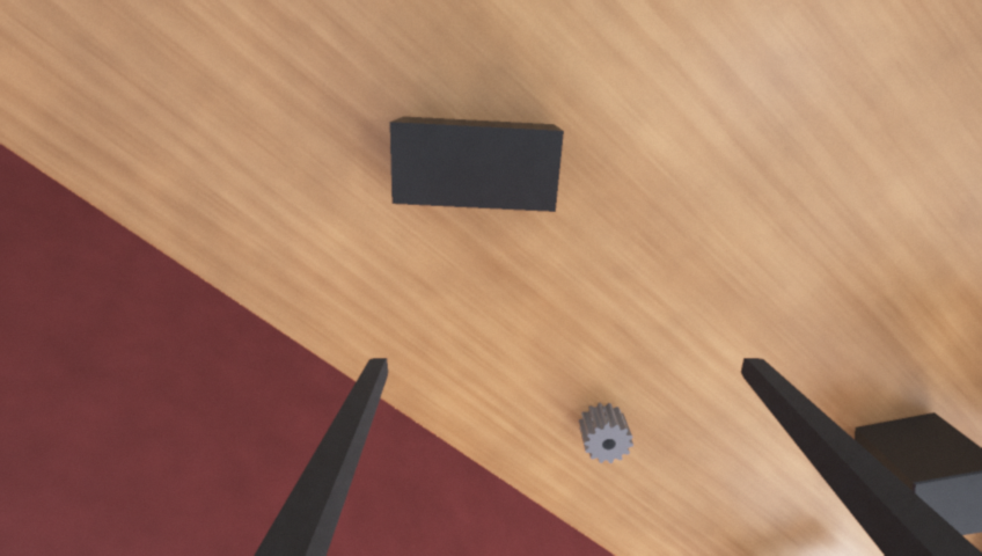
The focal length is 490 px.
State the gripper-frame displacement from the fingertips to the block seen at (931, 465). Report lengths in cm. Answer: 20 right / 10 down / 7 forward
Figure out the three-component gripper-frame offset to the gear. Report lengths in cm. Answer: 4 right / 9 down / 8 forward
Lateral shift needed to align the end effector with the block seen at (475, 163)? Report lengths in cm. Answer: 3 left
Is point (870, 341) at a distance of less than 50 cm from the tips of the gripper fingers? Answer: yep
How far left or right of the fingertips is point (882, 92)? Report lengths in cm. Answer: 15 right
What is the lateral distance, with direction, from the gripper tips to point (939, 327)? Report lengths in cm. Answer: 21 right
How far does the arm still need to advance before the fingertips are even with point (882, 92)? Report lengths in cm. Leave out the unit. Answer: 10
